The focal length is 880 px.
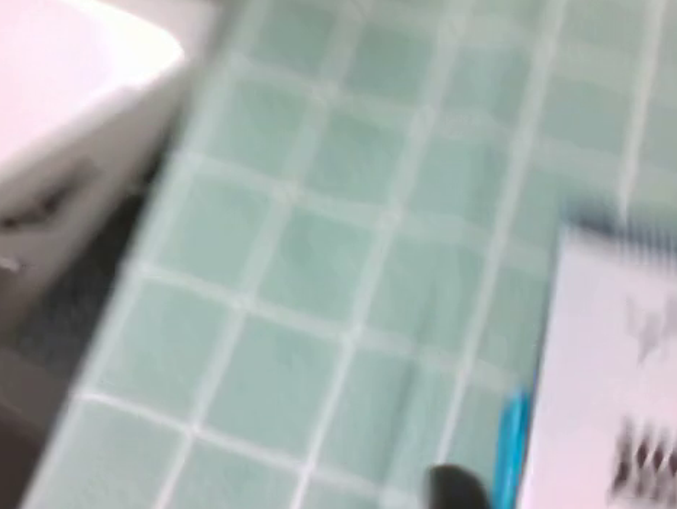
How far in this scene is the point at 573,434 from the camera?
0.262 metres

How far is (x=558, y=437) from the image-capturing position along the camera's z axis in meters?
0.262

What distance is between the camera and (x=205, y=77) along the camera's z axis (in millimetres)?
352

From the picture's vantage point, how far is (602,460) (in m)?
0.258

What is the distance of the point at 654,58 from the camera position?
37.7 cm

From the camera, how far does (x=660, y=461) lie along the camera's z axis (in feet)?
0.849

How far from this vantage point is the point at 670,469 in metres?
0.258

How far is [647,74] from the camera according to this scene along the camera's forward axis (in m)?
0.372

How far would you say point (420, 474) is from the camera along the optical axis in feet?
0.911
